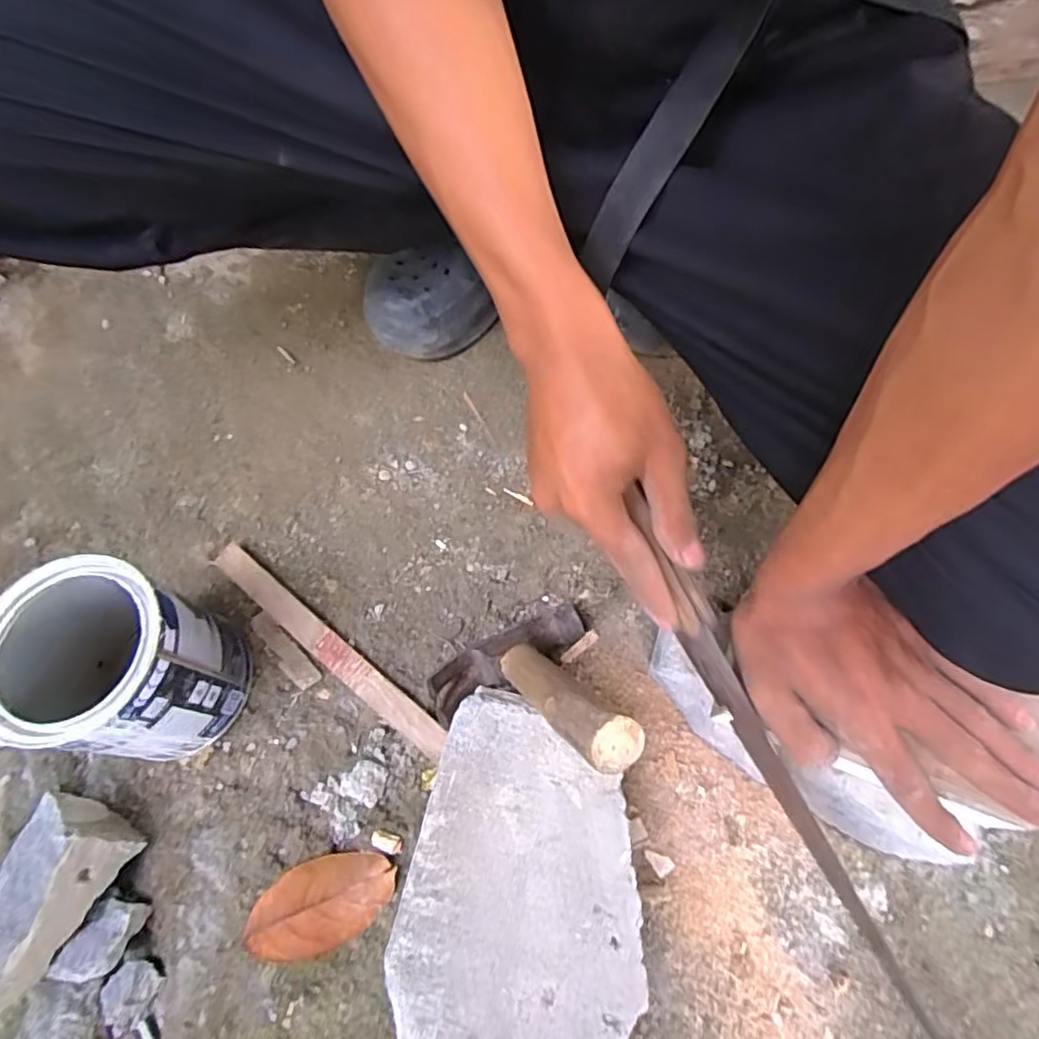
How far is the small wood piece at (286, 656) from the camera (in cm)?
48.4
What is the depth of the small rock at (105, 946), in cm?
40.0
